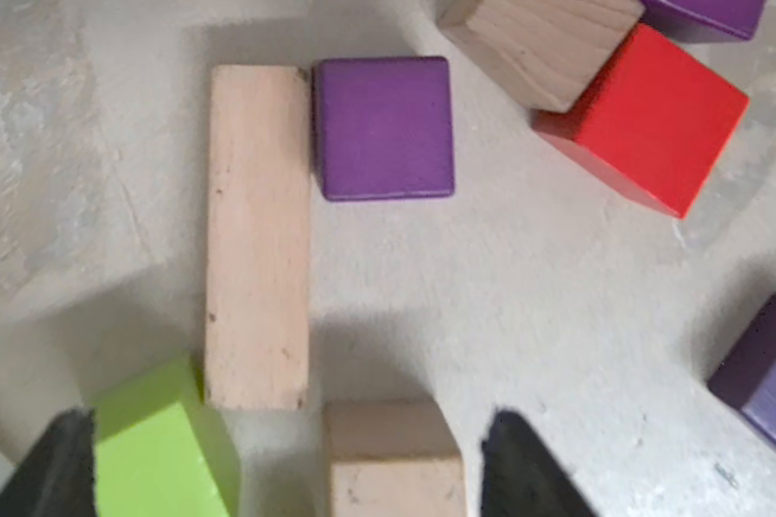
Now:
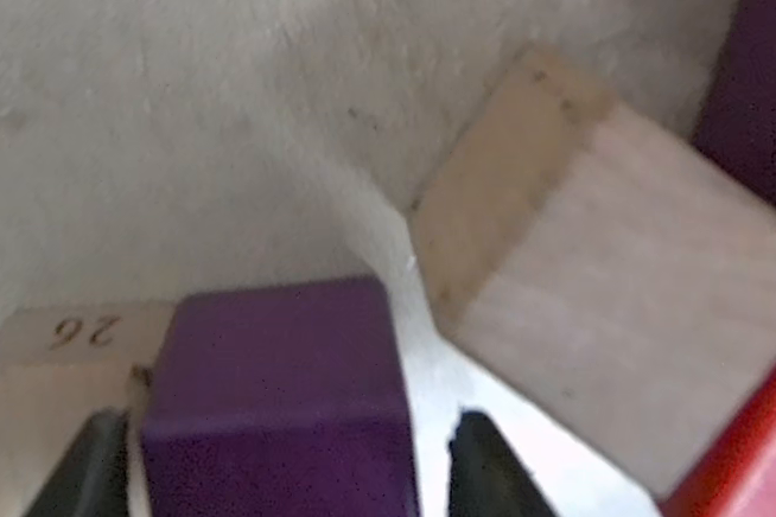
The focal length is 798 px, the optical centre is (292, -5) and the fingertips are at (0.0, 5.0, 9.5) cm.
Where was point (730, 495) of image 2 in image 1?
[593, 108]
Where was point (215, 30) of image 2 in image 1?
out of view
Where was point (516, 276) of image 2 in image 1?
out of view
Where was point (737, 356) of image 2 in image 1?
[596, 41]
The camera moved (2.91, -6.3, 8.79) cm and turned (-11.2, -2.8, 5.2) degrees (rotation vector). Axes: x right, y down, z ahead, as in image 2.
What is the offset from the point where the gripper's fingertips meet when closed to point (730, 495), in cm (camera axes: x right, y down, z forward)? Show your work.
In image 1: (593, 108)
Lens distortion: small
With the camera's turn undone = (593, 108) rotated by (11.2, 2.8, -5.2) degrees = (639, -78)
Parallax in y = -78 - 495 = -573 px
Pixels from centre = -78 - (-5) = -73 px
Depth = (focal length * move down - pixels from centre * move ahead) / parallax = (798 * (-6.3) - (-73) * 8.79) / (-573) = (-5027.4 - (-641.67)) / (-573) = -4385.73 / (-573) = 7.7 cm
Right of the camera: about 4.2 cm
Down from the camera: about 4.5 cm
From the fingertips = (right, down, depth) - fingertips = (4.2, 4.5, 7.7) - (0.0, 5.0, 9.5) = (4.2, -0.5, -1.8) cm
Between the fingers? maybe
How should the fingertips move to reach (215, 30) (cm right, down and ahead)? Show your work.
In image 1: out of view, so can't triangulate
Depth: about 10.5 cm
Right of the camera = (x - centre x) * depth / focal length = (215 - 292) * 10.5 / 798 = -1.0 cm
Down from the camera = (y - centre y) * depth / focal length = (30 - (-5)) * 10.5 / 798 = 0.5 cm
From the fingertips = (right, down, depth) - fingertips = (-1.0, 0.5, 10.5) - (0.0, 5.0, 9.5) = (-1.0, -4.5, 1.0) cm
Between the fingers? no
